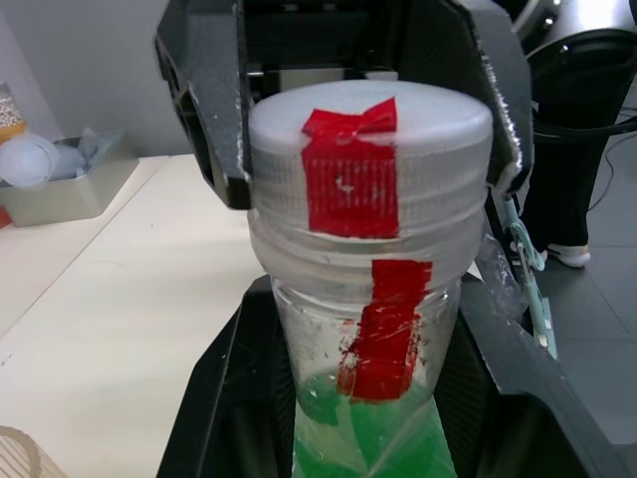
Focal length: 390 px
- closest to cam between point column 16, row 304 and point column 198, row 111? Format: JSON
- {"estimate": "point column 198, row 111"}
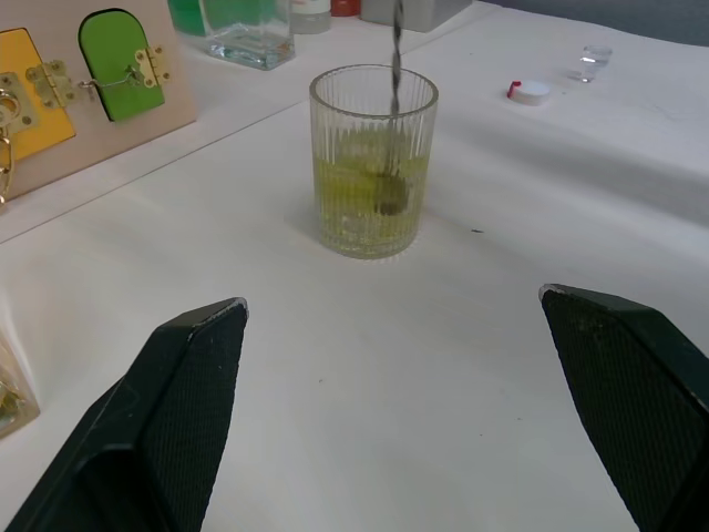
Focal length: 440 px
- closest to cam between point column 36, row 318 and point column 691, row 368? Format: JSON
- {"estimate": "point column 691, row 368"}
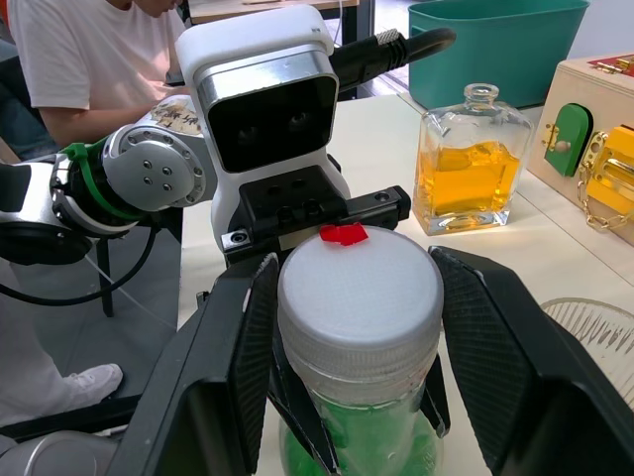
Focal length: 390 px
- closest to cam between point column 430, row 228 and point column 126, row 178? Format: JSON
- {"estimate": "point column 126, row 178"}
